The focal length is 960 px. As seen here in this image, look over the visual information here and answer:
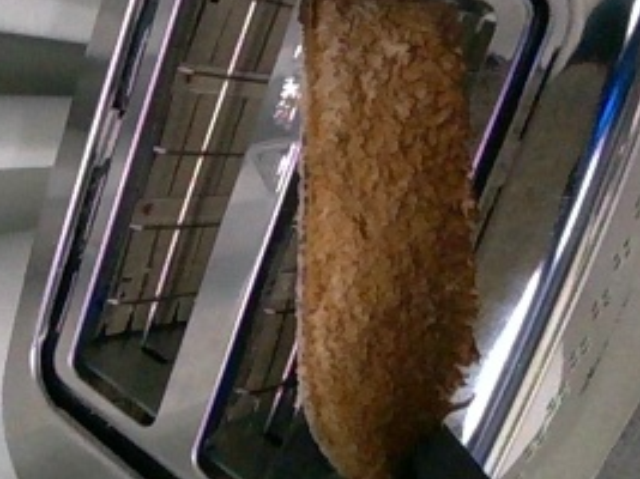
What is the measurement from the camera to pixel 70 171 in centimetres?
27.4

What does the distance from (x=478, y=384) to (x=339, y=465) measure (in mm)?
135

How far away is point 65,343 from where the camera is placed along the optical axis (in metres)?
0.280

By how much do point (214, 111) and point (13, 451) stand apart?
126mm

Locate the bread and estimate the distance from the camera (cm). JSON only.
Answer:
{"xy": [387, 202], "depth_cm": 8.6}

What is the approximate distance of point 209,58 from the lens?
0.261 m

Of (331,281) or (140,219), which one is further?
(140,219)

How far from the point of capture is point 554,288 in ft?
0.678

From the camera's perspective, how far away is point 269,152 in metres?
0.239

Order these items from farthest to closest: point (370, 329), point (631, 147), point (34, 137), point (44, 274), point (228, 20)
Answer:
point (34, 137) > point (44, 274) > point (228, 20) > point (631, 147) > point (370, 329)

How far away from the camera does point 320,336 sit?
8.6 cm

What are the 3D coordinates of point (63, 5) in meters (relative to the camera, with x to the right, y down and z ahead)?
(-0.094, -0.085, 0.339)

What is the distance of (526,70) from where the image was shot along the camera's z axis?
0.202 m

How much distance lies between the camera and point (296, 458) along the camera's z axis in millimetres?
85

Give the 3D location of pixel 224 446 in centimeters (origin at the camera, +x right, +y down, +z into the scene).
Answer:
(-2.6, 5.4, 25.3)

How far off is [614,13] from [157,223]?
143mm

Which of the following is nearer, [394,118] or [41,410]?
[394,118]

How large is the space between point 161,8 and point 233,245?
0.068 metres
